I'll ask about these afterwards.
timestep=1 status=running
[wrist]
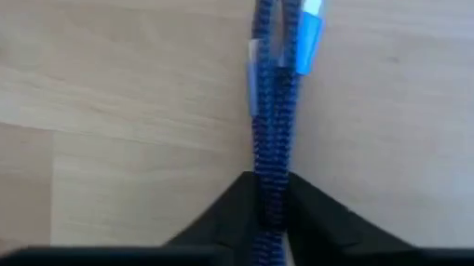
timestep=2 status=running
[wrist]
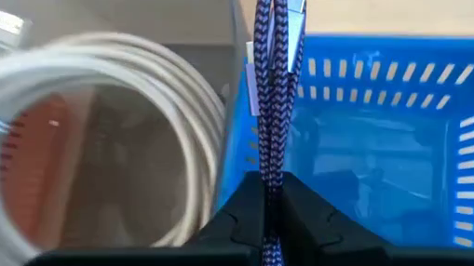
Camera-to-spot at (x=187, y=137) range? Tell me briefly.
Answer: Looks like 0.138 metres.
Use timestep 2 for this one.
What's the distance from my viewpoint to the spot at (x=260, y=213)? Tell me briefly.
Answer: The depth is 0.073 metres.
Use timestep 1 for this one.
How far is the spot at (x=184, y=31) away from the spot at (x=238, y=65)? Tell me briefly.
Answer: About 0.022 metres, straight-line.
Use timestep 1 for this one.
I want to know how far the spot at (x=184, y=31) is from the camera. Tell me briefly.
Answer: Approximately 0.101 metres.
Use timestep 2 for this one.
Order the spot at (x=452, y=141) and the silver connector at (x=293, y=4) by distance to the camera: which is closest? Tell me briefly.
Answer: The closer one is the silver connector at (x=293, y=4).
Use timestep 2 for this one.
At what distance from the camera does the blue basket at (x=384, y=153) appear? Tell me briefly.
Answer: The camera is 0.160 metres from the blue basket at (x=384, y=153).
